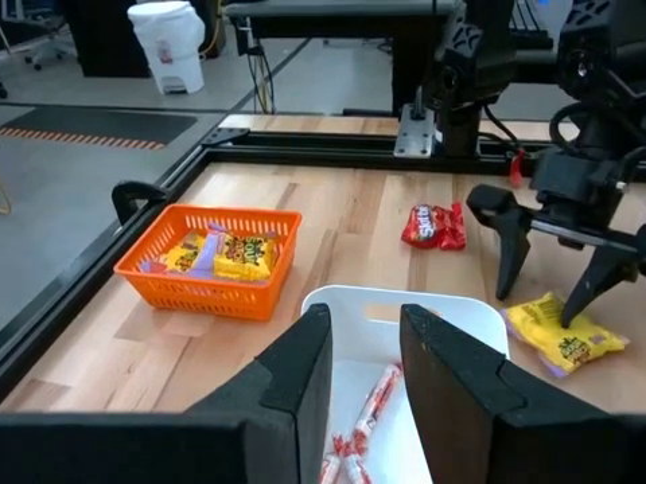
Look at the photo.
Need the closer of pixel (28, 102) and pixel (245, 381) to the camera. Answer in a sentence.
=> Between pixel (28, 102) and pixel (245, 381), the lens is nearest to pixel (245, 381).
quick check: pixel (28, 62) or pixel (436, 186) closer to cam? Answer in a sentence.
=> Of pixel (28, 62) and pixel (436, 186), nearest the camera position is pixel (436, 186).
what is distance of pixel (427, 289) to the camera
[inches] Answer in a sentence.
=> The camera is separated from pixel (427, 289) by 16.7 inches.
